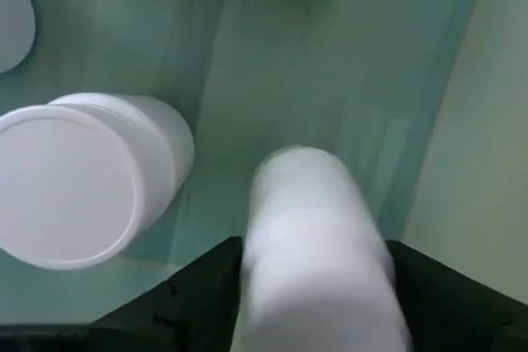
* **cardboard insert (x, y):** Not in view
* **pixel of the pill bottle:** (316, 271)
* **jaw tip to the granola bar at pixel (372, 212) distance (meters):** Not in frame
